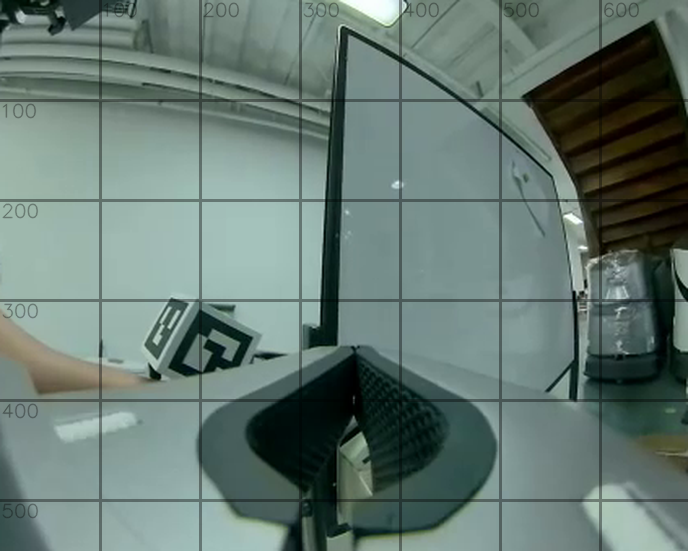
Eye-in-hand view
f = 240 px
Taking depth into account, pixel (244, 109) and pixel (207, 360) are 2.184 m apart.
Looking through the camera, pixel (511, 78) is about 1.176 m away.
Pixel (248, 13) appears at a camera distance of 0.983 m.
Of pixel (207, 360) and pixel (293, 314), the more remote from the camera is pixel (293, 314).
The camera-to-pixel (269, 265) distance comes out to 1.785 m.
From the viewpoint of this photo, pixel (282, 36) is 1.190 m away.
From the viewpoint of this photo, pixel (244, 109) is 1.666 m away.
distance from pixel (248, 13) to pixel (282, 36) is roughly 0.291 m
